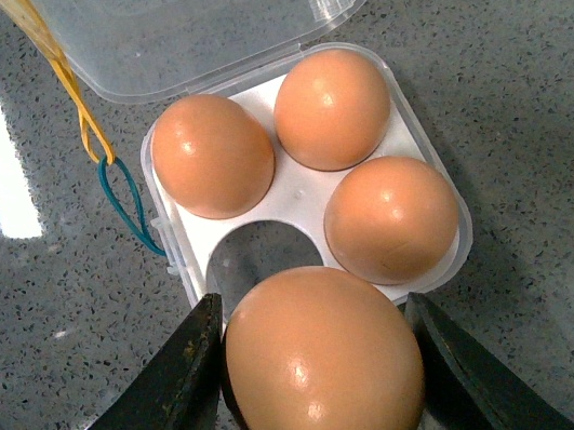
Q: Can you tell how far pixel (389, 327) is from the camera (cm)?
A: Maybe 8.4 centimetres.
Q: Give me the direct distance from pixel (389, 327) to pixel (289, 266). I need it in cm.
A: They're about 9.6 centimetres apart.
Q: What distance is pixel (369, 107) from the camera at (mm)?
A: 139 millimetres or so.
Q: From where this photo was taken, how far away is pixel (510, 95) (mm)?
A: About 198 millimetres from the camera.
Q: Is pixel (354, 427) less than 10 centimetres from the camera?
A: yes
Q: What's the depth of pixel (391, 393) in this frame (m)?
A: 0.077 metres or so.
